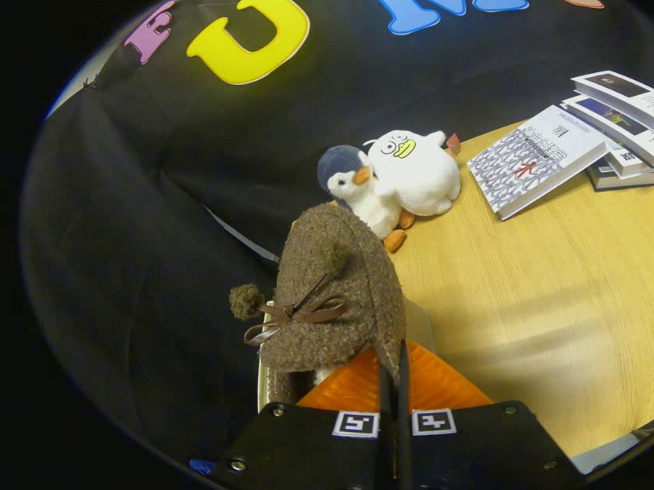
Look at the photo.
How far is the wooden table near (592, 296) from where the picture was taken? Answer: Roughly 19.9 centimetres.
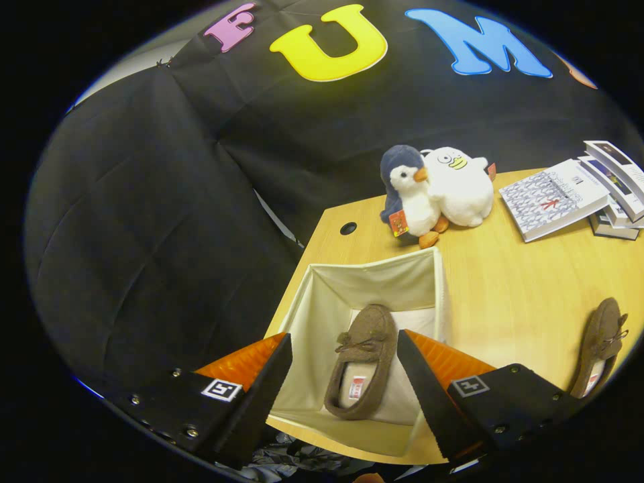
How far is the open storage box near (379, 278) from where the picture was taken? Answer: Roughly 29.4 centimetres.
